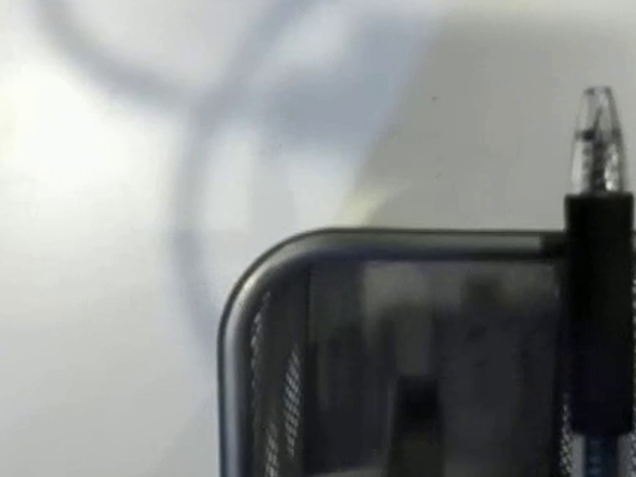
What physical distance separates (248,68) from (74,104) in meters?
0.043

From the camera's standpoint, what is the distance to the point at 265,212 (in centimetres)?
27.8

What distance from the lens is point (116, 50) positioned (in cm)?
27.3

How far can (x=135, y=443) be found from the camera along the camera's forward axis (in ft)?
0.930

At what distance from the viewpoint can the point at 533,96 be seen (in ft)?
0.910

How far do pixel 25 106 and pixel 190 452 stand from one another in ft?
0.316

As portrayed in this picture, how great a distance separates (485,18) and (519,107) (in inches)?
0.94

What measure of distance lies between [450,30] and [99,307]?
0.372 feet

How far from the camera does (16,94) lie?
273mm

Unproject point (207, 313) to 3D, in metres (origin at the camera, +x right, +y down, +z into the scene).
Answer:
(-0.028, 0.020, 0.280)

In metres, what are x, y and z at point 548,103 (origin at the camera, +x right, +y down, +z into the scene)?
(0.060, -0.035, 0.277)

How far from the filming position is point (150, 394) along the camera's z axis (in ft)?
0.925

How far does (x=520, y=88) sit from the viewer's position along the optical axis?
10.91 inches

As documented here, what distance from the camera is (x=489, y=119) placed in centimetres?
27.7

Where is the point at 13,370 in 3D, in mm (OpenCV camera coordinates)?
(-77, 34, 280)

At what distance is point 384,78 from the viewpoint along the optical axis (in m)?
0.276
